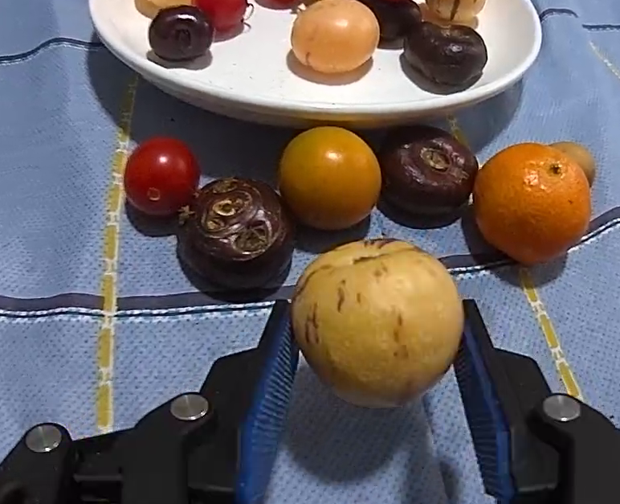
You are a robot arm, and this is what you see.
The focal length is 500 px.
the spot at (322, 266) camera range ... 4.2 inches
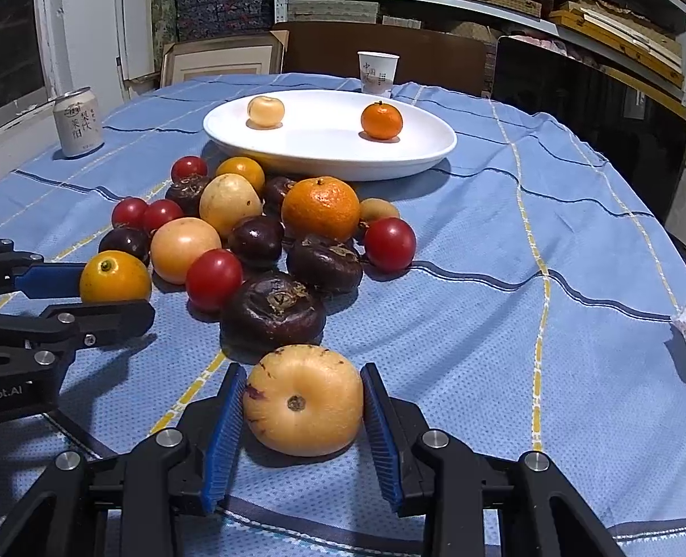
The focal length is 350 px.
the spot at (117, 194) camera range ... 10.3 inches
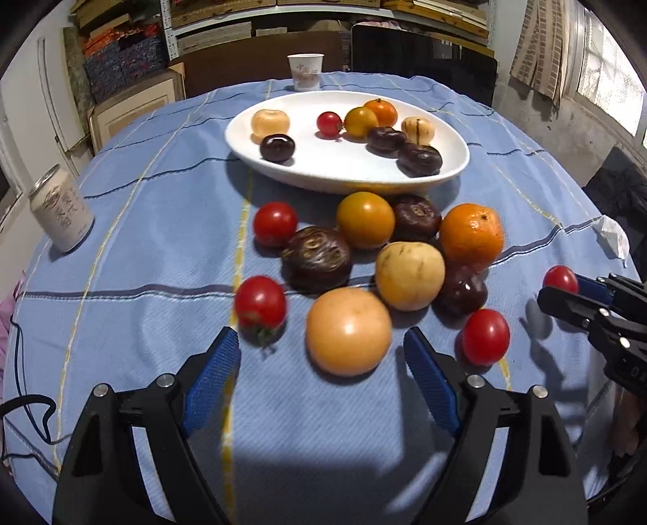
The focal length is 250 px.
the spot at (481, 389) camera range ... 2.5 inches
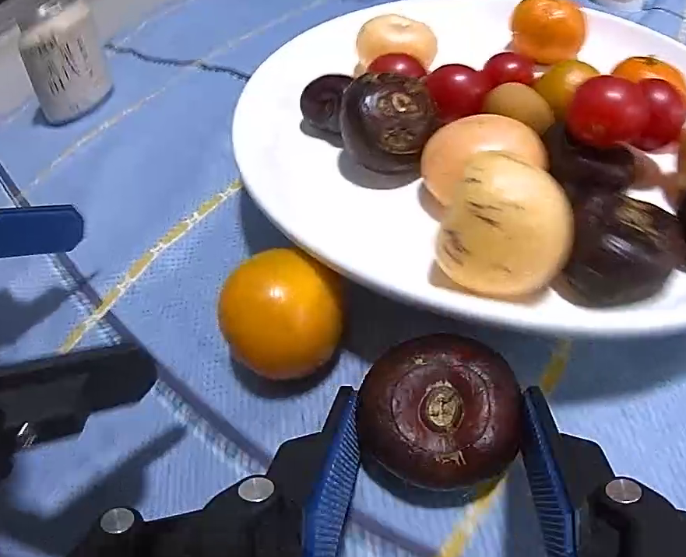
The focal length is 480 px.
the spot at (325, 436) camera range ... 4.0 inches
